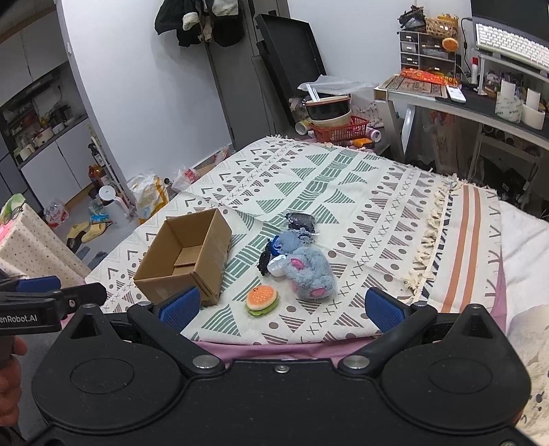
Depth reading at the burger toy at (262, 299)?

41.9 cm.

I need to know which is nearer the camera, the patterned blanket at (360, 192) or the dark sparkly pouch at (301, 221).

The dark sparkly pouch.

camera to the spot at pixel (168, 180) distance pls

163.7 cm.

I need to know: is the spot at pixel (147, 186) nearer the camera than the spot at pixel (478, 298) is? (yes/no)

No.

